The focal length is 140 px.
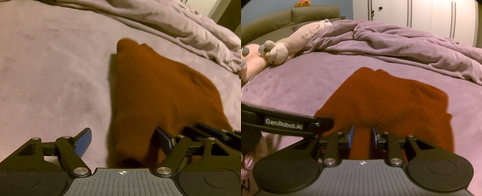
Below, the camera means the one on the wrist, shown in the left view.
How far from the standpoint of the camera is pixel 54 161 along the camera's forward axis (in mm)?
127

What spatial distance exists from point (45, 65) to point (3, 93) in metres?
0.092

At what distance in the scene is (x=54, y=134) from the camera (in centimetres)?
15.8

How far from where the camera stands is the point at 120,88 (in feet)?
0.637

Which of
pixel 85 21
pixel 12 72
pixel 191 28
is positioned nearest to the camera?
pixel 12 72

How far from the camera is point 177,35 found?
0.491 metres

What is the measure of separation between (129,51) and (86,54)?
0.331 feet

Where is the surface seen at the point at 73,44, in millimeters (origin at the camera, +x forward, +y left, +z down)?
(285, 104, -117)

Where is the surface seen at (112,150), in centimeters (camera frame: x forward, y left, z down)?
(17.0, 1.0, 6.7)

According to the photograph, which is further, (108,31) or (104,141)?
(108,31)

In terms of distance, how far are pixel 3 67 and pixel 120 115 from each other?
0.224 meters

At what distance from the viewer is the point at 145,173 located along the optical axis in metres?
0.061

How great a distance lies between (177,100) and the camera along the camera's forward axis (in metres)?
0.192

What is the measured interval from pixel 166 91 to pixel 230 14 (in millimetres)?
3906

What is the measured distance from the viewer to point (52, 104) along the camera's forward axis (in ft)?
0.598

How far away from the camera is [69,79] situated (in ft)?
0.723

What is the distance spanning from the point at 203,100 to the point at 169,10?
0.435 metres

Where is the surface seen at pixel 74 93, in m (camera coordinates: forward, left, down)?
(0.207, 0.071, -0.007)

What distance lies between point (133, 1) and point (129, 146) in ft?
1.659

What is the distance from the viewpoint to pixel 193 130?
166mm

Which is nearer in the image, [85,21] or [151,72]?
[151,72]

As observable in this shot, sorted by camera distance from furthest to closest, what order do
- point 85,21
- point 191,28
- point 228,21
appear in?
point 228,21 > point 191,28 > point 85,21

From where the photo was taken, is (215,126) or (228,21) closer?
(215,126)
